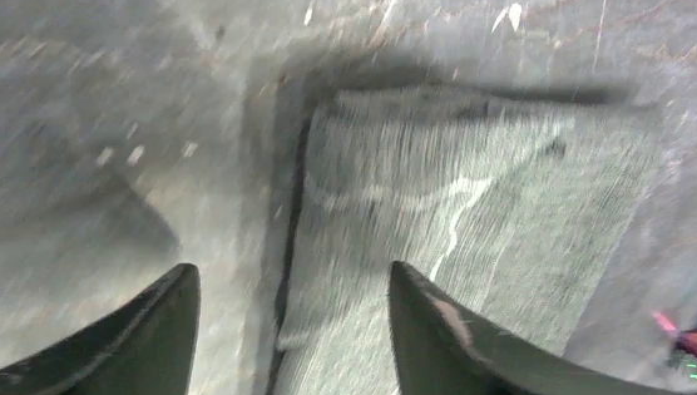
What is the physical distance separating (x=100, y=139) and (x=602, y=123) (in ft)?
0.563

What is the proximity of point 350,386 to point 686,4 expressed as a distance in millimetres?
200

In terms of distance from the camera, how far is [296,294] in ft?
0.573

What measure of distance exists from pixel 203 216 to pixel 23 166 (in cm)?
4.7

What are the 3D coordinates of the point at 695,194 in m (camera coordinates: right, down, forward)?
(0.201, -0.001, 0.334)

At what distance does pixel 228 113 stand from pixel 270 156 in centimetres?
1.9

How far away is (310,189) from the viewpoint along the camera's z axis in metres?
0.159

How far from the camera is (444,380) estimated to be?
0.098 metres

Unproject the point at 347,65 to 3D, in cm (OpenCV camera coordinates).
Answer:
(-0.1, -3.6, 14.9)

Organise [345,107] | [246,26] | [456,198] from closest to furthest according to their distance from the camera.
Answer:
[246,26], [345,107], [456,198]

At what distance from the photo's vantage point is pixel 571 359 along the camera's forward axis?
35.7cm

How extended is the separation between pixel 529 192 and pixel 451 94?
0.053 metres

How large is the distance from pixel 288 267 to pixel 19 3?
0.106 metres

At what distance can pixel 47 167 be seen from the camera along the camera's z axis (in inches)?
4.54

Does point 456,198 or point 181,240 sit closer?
point 181,240

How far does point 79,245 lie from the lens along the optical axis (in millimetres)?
129

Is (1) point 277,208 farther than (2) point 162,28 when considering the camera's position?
Yes

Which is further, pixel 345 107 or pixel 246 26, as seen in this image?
pixel 345 107

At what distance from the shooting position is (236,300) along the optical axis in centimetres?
16.8

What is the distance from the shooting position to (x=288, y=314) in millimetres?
179

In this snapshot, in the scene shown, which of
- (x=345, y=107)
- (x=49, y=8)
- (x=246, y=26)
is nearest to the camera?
(x=49, y=8)

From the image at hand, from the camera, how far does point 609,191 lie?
0.227 meters

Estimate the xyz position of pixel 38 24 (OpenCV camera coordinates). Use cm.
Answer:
(-6.1, -3.4, 10.2)
